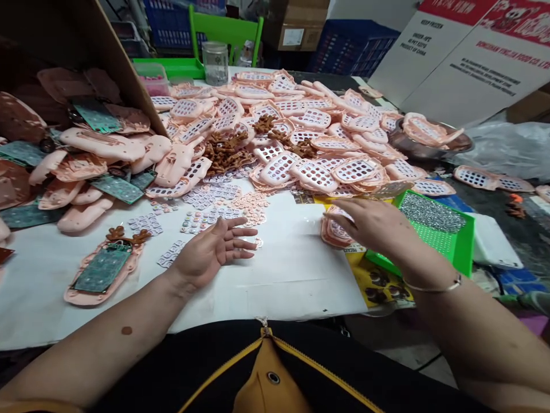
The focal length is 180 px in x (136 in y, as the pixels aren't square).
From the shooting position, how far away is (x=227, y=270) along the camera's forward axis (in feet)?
0.954

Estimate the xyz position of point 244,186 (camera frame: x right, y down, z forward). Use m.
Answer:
(-0.068, -0.058, 0.396)

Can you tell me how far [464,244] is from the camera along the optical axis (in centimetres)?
40.2

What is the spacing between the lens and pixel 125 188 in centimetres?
29.8

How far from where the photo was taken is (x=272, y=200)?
392mm

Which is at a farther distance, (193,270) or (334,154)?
(334,154)

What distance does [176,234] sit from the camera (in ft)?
1.003

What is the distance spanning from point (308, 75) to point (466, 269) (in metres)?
1.002

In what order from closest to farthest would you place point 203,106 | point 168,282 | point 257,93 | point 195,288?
1. point 168,282
2. point 195,288
3. point 203,106
4. point 257,93

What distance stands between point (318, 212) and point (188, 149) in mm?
314

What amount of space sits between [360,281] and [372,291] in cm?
2.5

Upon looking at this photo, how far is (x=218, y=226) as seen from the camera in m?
0.224

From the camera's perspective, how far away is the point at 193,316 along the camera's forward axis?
9.75 inches

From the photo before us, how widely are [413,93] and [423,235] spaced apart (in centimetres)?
78.6

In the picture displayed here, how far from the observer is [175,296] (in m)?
0.209

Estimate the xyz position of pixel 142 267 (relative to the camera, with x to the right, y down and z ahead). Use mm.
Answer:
(-209, 128, 263)

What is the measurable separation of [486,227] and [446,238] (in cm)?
9.8

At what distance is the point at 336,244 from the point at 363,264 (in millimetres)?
61

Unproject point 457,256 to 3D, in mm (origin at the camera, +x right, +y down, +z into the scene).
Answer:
(332, 123, 387)

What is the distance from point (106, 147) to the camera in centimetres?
26.8

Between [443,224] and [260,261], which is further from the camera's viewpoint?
[443,224]

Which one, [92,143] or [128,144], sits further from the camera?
[128,144]

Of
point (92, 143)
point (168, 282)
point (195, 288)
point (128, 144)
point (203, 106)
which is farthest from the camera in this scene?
point (203, 106)
